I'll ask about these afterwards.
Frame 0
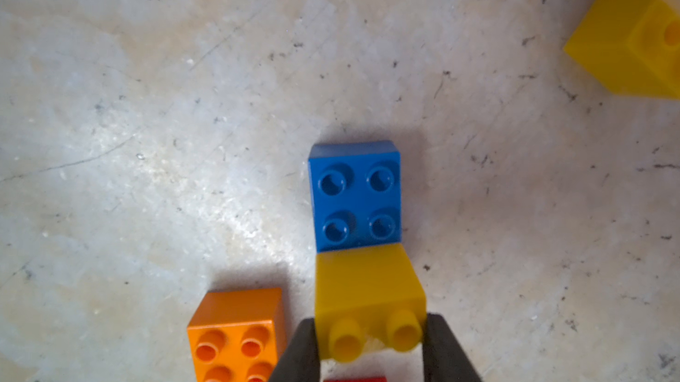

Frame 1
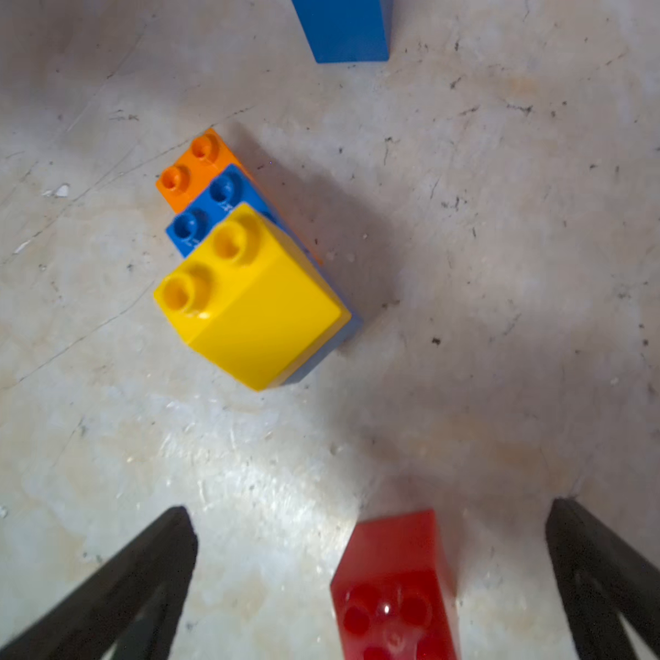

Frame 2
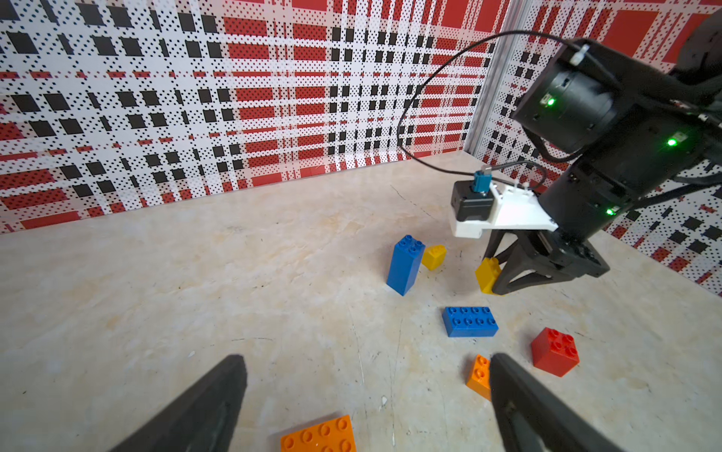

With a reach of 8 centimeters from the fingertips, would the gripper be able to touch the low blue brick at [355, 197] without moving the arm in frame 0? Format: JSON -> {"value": true}
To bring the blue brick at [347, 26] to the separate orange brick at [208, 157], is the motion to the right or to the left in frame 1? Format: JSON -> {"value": "left"}
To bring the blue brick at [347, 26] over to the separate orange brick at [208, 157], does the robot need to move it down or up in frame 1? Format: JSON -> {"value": "down"}
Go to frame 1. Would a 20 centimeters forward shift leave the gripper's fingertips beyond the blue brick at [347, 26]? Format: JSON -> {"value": true}
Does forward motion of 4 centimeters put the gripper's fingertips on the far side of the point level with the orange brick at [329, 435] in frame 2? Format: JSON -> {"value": false}
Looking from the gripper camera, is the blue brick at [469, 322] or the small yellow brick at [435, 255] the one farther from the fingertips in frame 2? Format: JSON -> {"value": "small yellow brick"}
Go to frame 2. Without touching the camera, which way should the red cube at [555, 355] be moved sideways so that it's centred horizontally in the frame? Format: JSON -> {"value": "left"}
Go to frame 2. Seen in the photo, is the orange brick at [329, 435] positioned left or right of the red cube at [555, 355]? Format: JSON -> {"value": "left"}
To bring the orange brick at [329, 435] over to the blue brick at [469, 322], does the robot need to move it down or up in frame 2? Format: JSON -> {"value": "up"}
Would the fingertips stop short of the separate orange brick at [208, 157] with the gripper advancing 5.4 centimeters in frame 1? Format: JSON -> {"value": true}
